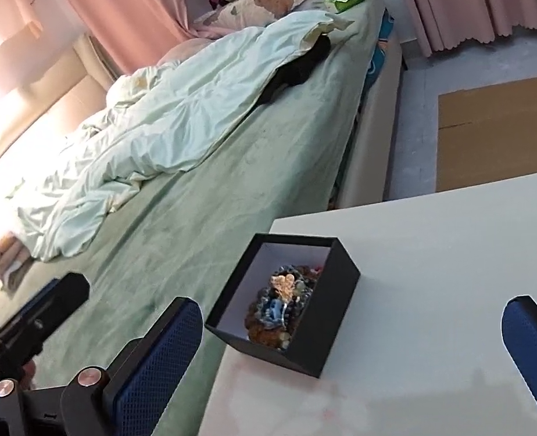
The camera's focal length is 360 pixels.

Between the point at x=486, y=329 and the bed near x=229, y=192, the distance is 47cm.
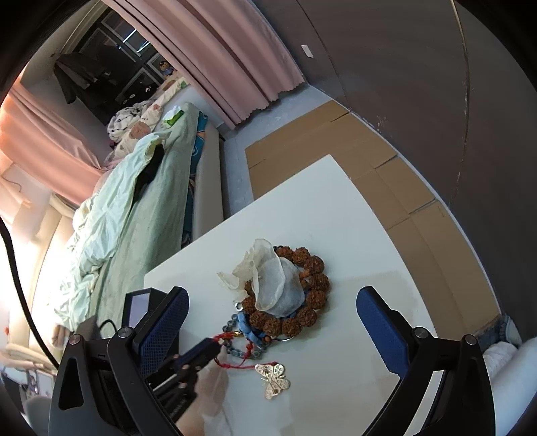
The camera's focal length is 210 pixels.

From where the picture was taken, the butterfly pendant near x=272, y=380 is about 17cm away.
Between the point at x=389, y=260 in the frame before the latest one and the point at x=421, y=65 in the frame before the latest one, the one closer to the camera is the point at x=389, y=260 in the frame before the latest one.
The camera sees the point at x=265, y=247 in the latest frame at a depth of 20cm.
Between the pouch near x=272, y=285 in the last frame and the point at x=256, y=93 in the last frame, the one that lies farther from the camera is the point at x=256, y=93 in the last frame.
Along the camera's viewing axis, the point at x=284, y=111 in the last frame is 130cm out.
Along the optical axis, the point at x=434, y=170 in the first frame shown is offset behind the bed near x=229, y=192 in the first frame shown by 38cm.
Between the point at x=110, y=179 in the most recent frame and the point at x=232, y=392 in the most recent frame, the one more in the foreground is the point at x=232, y=392 in the most recent frame.
